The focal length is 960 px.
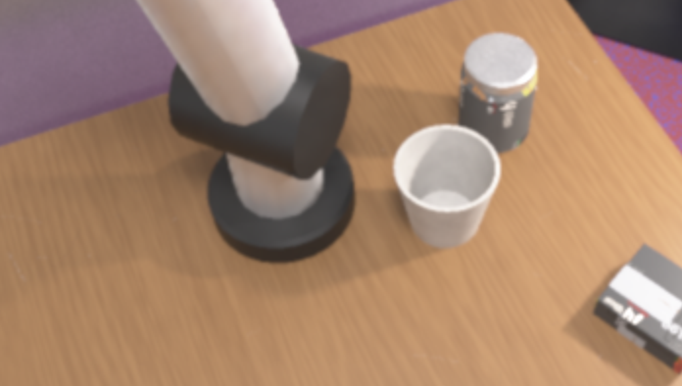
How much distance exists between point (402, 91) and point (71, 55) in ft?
1.14

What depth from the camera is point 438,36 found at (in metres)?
1.00

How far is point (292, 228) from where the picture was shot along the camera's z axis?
0.84 m

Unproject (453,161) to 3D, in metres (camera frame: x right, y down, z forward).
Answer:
(0.101, -0.028, 0.857)

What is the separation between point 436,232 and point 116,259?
0.28 m

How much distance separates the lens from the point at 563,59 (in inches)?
38.27

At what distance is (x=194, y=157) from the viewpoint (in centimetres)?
93.0

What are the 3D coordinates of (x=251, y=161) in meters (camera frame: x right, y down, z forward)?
(-0.068, -0.024, 0.761)

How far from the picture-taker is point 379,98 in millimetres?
957

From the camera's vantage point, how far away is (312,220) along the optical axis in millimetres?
840

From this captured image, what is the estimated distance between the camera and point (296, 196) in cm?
82.4

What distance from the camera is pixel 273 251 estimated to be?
837mm

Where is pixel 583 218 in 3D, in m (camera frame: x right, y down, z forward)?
(0.222, 0.023, 0.863)

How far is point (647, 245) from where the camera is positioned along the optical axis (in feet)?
2.66
